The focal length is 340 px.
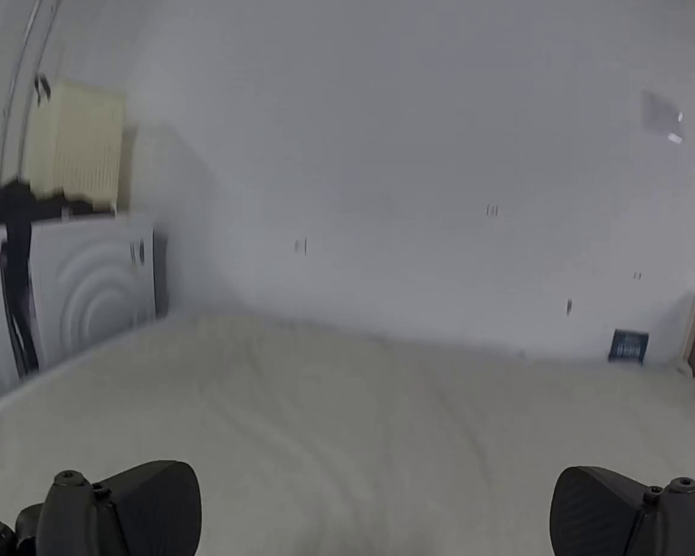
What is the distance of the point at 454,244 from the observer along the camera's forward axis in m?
1.095

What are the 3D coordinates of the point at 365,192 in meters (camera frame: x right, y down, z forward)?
(0.057, -0.292, 1.137)

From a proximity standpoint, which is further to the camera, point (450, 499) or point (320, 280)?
point (320, 280)

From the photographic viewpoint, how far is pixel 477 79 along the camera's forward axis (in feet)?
3.241

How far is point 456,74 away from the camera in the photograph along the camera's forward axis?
3.284 feet

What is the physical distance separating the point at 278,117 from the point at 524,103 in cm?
86.4

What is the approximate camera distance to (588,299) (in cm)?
101.1

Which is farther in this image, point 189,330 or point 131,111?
point 131,111

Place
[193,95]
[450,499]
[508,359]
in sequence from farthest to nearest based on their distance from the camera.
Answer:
[193,95]
[508,359]
[450,499]

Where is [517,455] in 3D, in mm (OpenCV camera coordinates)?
(304, 320, 509)

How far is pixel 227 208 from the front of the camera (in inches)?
49.69

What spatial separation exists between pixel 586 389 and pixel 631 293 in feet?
1.650

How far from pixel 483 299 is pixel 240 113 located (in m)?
1.130

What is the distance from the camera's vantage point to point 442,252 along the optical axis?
1108 millimetres

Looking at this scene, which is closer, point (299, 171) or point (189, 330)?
point (189, 330)

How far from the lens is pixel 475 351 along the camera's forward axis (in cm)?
102.2

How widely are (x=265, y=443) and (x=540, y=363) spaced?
868 mm

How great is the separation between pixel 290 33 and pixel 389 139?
23.32 inches

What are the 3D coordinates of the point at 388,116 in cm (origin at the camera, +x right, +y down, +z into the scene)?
(13.0, -55.1, 107.8)

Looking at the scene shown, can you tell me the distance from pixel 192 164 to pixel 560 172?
1.378 metres

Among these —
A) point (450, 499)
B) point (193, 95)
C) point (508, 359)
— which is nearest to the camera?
point (450, 499)

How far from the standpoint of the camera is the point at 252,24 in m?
1.118

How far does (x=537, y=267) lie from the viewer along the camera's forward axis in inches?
41.01
